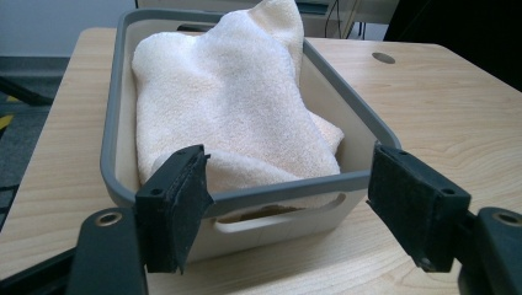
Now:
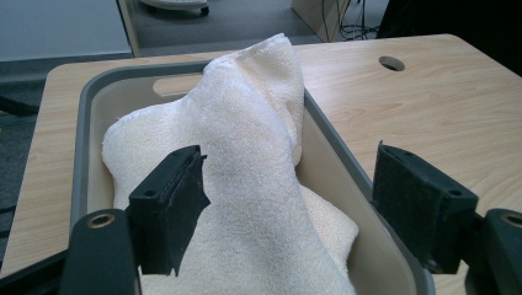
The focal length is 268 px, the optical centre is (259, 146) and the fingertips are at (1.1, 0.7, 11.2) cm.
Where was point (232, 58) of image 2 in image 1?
[244, 11]
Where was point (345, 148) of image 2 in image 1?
[340, 78]
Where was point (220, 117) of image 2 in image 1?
[234, 38]
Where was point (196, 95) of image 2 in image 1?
[214, 31]
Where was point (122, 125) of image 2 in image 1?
[152, 39]
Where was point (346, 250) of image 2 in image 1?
[334, 148]
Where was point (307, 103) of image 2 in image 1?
[306, 49]
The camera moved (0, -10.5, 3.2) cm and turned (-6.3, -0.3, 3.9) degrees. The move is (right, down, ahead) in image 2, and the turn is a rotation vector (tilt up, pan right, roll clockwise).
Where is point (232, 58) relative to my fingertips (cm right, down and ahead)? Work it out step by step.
Same point in image 1: (244, 11)
Lens distortion: small
Corrected for the turn = (244, 11) rotated by (6.3, 0.3, -3.9) degrees = (234, -27)
Shift in y = -27 − 58 = -85 px
Pixels from centre = -27 − 146 = -173 px
Depth = (focal length × move down − pixels from centre × move ahead) ÷ shift = (268 × (-10.5) − (-173) × 3.2) ÷ (-85) = (-2814 − (-553.6)) ÷ (-85) = -2260.4 ÷ (-85) = 26.6 cm
Right of the camera ≈ -2.8 cm
Down from the camera ≈ -8.9 cm
From the fingertips = (right, down, depth) − fingertips = (-2.8, -8.9, 26.6) − (1.1, 0.7, 11.2) = (-3.9, -9.6, 15.4) cm
Between the fingers? no
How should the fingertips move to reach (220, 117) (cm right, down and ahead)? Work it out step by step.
Same point in image 1: (234, 38)
Lens distortion: small
Corrected for the turn = (234, 38) rotated by (6.3, 0.3, -3.9) degrees = (225, 4)
Shift in y = 4 − 117 = -113 px
Pixels from centre = 4 − 146 = -142 px
Depth = (focal length × move down − pixels from centre × move ahead) ÷ shift = (268 × (-10.5) − (-142) × 3.2) ÷ (-113) = (-2814 − (-454.4)) ÷ (-113) = -2359.6 ÷ (-113) = 20.9 cm
Right of the camera = (x − centre x) × depth ÷ focal length = (220 − 259) × 20.9 ÷ 268 = -3.0 cm
Down from the camera = (y − centre y) × depth ÷ focal length = (117 − 146) × 20.9 ÷ 268 = -2.3 cm
From the fingertips = (right, down, depth) − fingertips = (-3.0, -2.3, 20.9) − (1.1, 0.7, 11.2) = (-4.1, -3.0, 9.7) cm
Between the fingers? no
